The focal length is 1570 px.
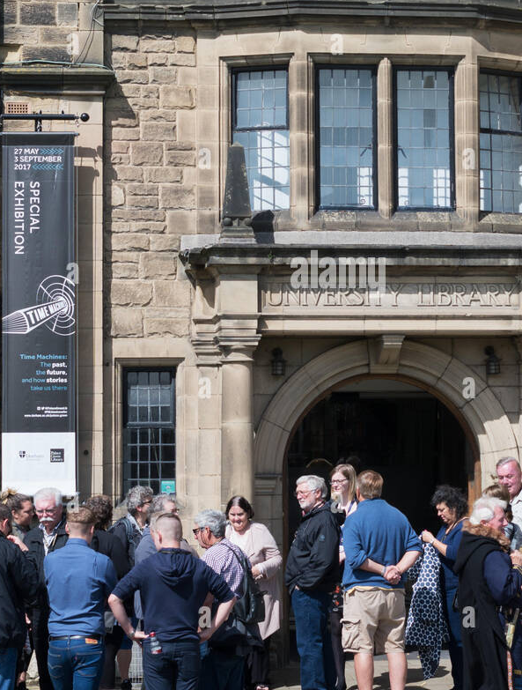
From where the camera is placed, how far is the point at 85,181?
14893 mm

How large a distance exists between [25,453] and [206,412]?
1729 millimetres

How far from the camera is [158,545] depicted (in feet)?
33.0

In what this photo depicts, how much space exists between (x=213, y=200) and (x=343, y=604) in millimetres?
4487

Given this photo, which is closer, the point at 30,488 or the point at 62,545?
the point at 62,545

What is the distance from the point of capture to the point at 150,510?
39.7 feet

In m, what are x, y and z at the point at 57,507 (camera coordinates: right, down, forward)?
(-1.53, 1.22, 11.94)

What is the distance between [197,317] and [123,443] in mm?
1394

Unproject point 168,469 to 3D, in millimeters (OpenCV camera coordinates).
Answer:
(-884, 1189, 15102)

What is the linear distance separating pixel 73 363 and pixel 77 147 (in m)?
2.05

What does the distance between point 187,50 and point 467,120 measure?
2.80 meters

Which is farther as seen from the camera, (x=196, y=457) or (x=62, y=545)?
(x=196, y=457)

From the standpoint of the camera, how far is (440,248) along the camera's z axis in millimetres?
14468

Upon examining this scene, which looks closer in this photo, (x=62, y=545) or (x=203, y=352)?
(x=62, y=545)

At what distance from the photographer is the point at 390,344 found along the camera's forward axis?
14695mm

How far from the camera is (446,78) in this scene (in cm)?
1527

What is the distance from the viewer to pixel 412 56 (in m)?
15.1

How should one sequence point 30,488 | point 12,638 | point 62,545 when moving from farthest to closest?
point 30,488, point 62,545, point 12,638

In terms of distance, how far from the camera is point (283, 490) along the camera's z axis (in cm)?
1524

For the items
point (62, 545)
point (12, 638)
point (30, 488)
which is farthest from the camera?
point (30, 488)

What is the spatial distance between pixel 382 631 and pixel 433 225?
15.0 feet

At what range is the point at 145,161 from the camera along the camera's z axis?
15.1 m

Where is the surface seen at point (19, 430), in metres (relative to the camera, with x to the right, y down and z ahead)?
(-2.22, 0.79, 14.57)
